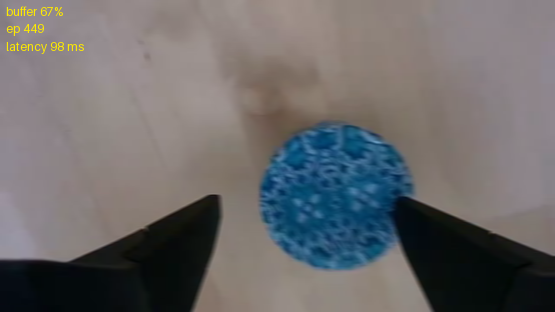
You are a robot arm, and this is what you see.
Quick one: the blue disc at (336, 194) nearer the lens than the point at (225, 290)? Yes.
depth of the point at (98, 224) 16.2 cm.
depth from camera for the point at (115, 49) 14.7 cm.
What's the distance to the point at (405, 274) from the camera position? 16.0 cm.
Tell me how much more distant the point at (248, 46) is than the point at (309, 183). 2.9 cm.
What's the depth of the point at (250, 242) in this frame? 16.1 cm.
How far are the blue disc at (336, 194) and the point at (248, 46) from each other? 8.8 cm.
